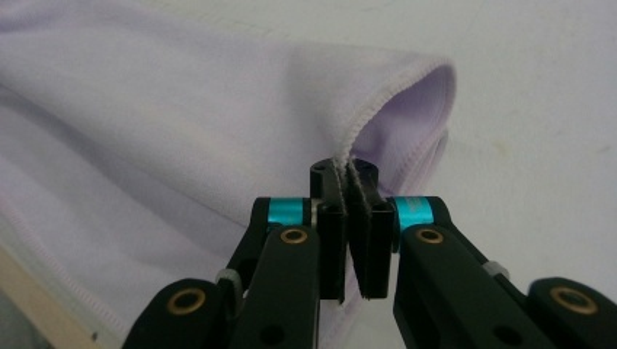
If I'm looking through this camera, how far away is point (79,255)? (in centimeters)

16.5 centimeters.

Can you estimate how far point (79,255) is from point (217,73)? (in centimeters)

13.5 centimeters.

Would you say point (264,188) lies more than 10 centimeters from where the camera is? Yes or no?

Yes.

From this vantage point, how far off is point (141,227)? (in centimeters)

17.1 centimeters.

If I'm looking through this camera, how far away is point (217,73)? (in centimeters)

21.5 centimeters.

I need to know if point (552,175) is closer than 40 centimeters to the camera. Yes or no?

Yes.

